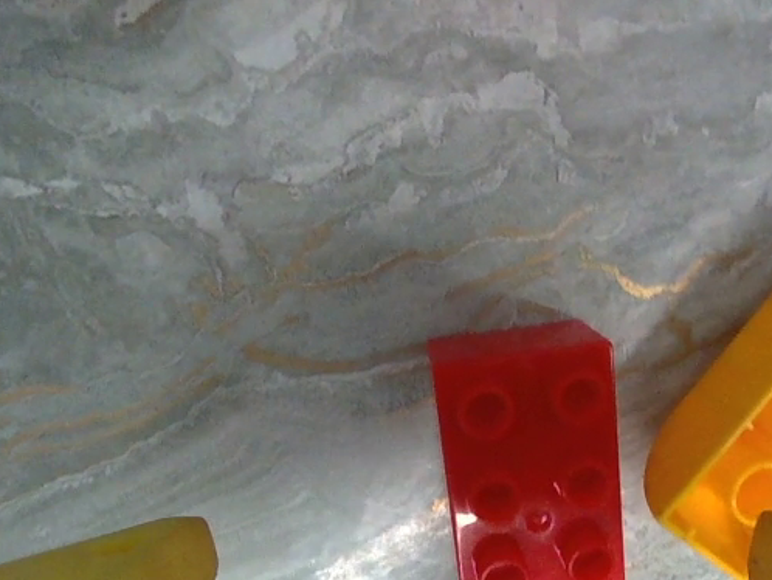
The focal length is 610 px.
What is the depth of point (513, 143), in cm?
11.4
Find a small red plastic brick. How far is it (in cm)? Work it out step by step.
Position in the image: (527, 393)
Endpoints: (451, 510), (619, 487)
Size in the image = √((619 - 451)² + (510 - 487)²) = 170 px
Real size ≈ 3.1 cm
Depth = focal length · real size / size in the image = 610 · 3.1 / 170 = 11.1 cm
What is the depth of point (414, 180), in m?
0.114
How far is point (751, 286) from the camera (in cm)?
12.7
